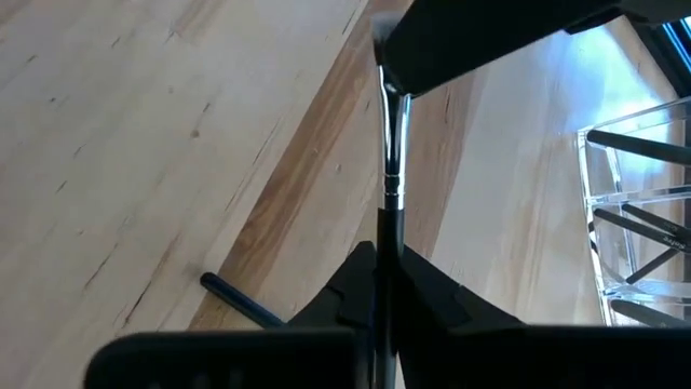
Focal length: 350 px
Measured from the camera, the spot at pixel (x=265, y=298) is 12.8 cm away.
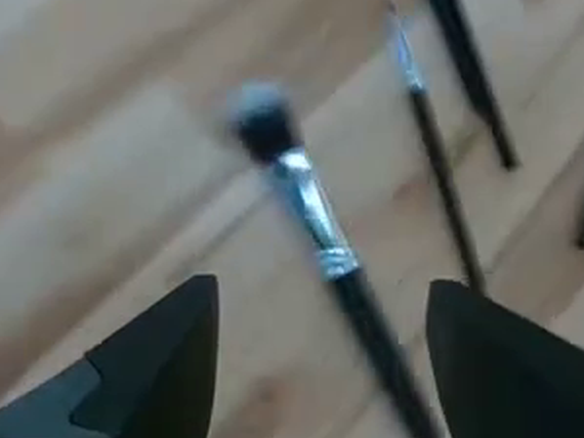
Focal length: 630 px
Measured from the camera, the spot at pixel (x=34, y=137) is 20.1 cm away.
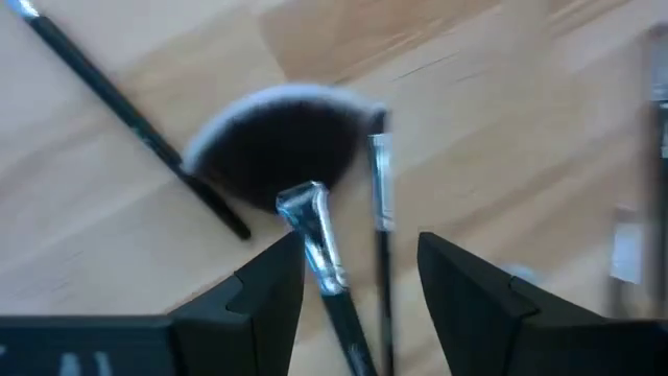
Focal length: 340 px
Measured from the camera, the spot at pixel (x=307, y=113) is 13.0 cm away.
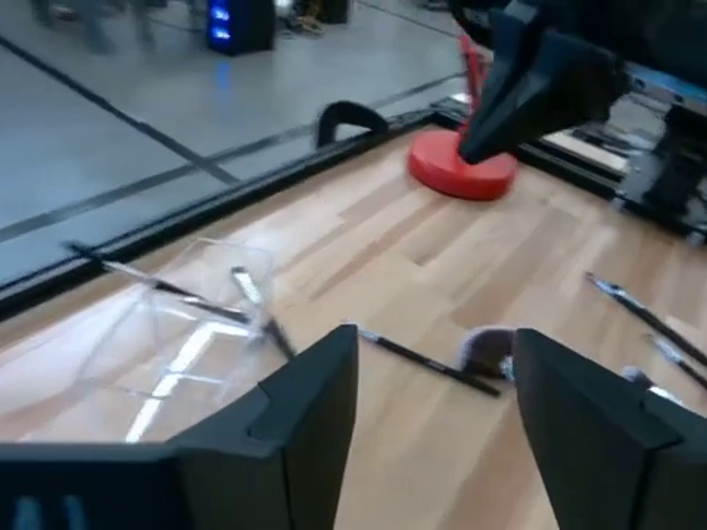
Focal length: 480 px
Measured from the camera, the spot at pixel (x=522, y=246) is 52.1 cm away.
